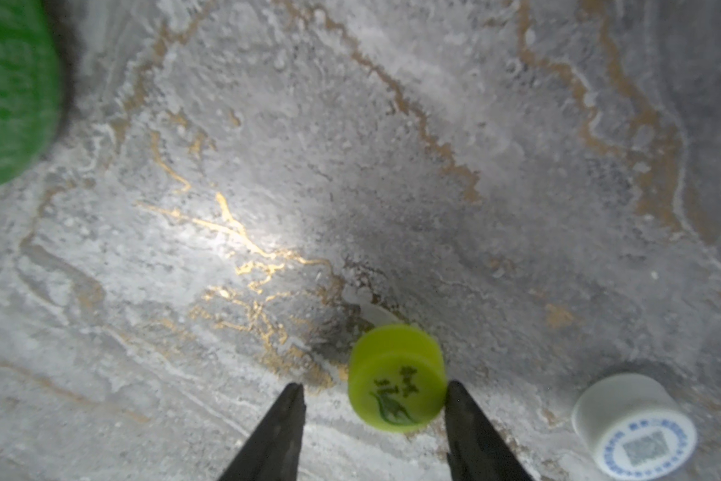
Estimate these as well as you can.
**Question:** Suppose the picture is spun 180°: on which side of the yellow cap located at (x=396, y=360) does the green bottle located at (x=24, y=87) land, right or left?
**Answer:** Right

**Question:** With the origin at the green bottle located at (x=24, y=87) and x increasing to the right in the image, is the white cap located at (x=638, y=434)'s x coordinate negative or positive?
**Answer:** Positive

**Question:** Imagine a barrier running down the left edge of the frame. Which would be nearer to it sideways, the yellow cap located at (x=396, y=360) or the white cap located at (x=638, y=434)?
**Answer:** The yellow cap

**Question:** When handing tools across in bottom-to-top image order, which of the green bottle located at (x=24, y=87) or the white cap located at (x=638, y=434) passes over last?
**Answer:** The green bottle

